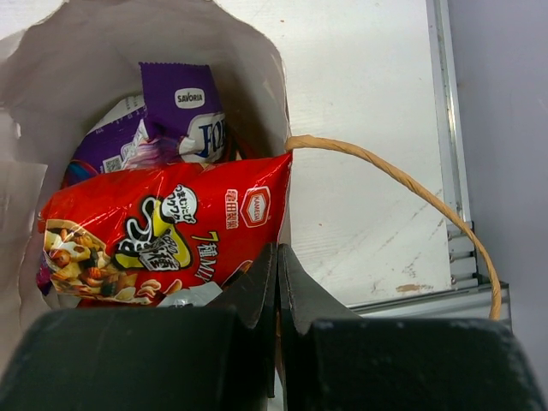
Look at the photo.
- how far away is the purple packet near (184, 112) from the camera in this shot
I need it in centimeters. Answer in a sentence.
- From the viewpoint of this photo, the purple packet near (184, 112) is 16.7 cm away.
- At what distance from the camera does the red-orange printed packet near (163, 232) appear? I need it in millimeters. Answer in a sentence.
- From the viewpoint of this photo, the red-orange printed packet near (163, 232) is 143 mm away.
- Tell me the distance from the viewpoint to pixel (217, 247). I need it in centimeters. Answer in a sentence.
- Pixel (217, 247) lies at roughly 14.8 cm from the camera.
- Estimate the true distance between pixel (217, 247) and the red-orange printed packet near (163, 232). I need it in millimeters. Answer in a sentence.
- The distance separating pixel (217, 247) and the red-orange printed packet near (163, 232) is roughly 24 mm.
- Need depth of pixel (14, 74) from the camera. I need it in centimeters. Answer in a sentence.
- From where the picture was taken, pixel (14, 74) is about 13.5 cm away.
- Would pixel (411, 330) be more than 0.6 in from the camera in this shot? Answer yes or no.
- Yes
